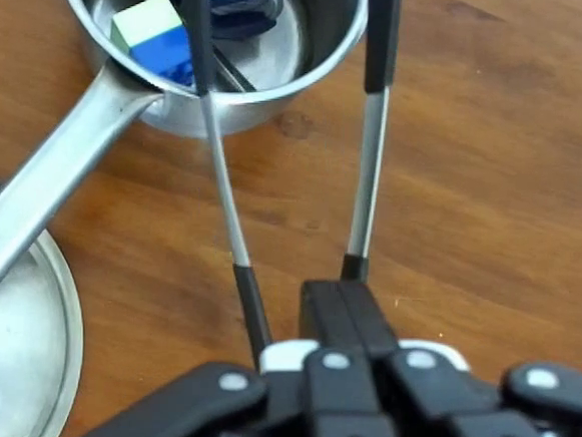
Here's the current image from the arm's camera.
Input: how far between the steel pot at (183, 116) and the surface at (238, 370)
Output: That's roughly 26.2 cm.
Input: Could you work out the distance between the green-and-blue block at (156, 34) and the surface at (203, 281)?
Output: Around 12.9 cm, point to point.
Input: The steel pot at (183, 116) is how far from the camera?
Output: It's roughly 36.7 cm from the lens.
Input: What distance is the surface at (487, 50) from the camera at?
Output: 48.3 cm.
Input: Give the depth of the surface at (203, 281) relative to the camera.
Output: About 38.9 cm.
Input: distance from camera to the green-and-blue block at (156, 34)?
Output: It's roughly 34.4 cm from the lens.
